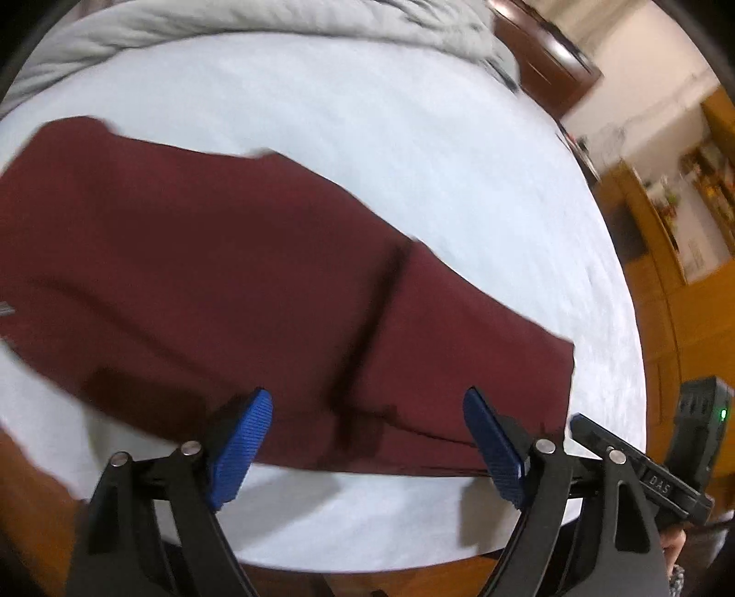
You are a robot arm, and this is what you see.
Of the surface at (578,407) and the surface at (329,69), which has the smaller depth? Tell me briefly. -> The surface at (578,407), by the look of it.
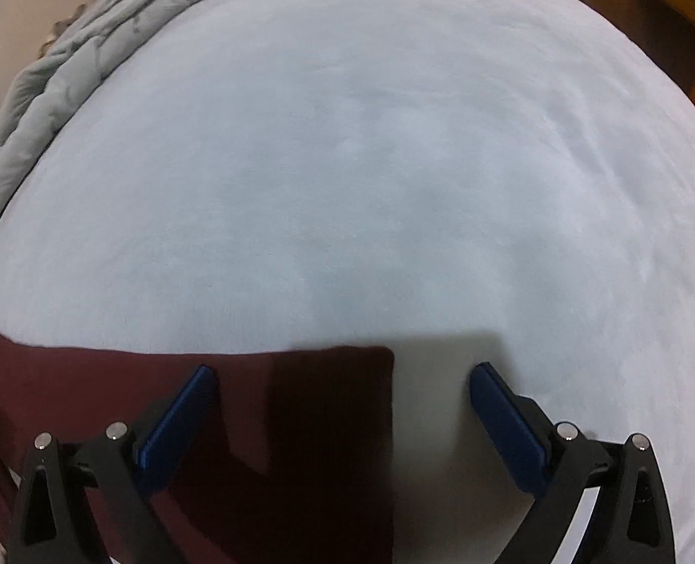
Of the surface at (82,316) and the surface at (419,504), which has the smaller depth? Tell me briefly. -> The surface at (419,504), by the look of it.
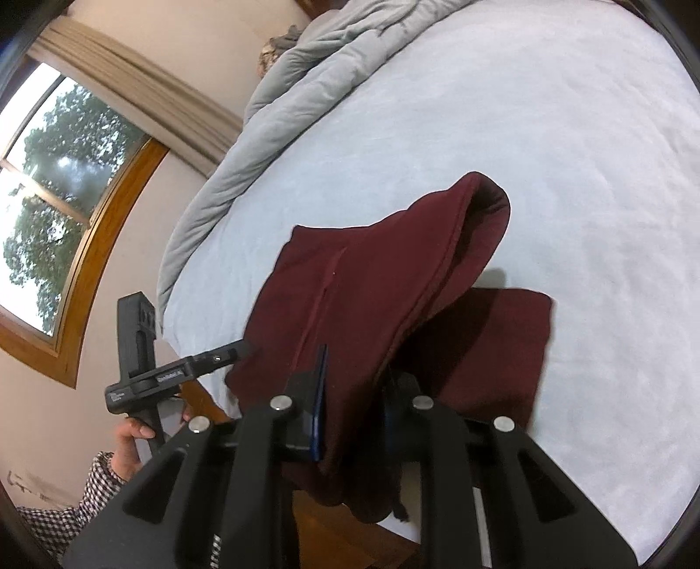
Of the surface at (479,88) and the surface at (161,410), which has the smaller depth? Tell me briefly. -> The surface at (161,410), by the look of it.
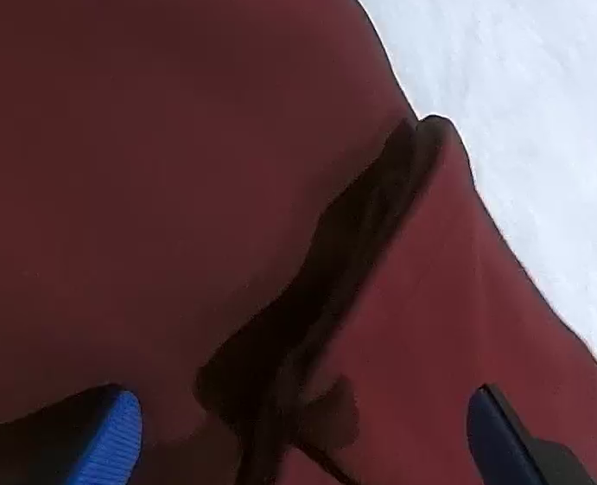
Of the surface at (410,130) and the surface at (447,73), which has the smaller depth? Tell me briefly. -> The surface at (410,130), by the look of it.
